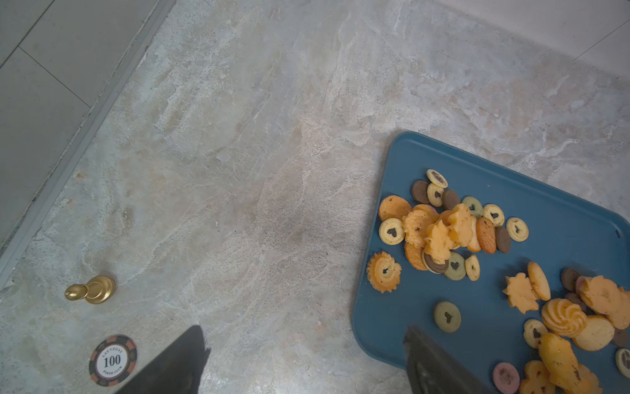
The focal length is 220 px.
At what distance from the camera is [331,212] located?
26.6 cm

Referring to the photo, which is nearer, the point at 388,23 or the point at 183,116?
the point at 183,116

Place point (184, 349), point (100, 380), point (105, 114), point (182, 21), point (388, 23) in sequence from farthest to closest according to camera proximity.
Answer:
point (388, 23), point (182, 21), point (105, 114), point (100, 380), point (184, 349)

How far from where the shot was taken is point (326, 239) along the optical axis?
0.846ft

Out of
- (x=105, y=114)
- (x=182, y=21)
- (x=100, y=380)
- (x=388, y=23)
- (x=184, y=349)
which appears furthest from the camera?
(x=388, y=23)

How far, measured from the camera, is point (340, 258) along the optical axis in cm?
25.5

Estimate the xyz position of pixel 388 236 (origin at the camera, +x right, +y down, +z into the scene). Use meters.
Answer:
(0.097, 0.034, 0.255)

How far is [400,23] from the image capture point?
0.35m

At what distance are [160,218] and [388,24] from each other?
0.41 metres

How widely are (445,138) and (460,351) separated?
0.828 ft

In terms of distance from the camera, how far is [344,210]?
268 mm

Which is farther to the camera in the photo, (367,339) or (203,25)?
(203,25)

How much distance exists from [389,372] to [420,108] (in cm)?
31.9

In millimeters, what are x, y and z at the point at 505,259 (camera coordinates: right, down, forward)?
(256, 64, 280)

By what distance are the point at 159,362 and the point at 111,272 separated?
21.6cm

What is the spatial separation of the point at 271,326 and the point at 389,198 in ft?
0.63

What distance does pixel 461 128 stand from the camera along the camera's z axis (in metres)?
0.32

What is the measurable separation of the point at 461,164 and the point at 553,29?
1.086ft

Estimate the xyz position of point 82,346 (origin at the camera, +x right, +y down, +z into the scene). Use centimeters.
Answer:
(-20.9, 12.3, 20.5)

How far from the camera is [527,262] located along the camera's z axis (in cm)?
28.4

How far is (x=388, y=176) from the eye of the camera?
0.28 m

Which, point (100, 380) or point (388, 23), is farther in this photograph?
point (388, 23)

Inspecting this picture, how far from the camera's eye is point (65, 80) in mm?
255
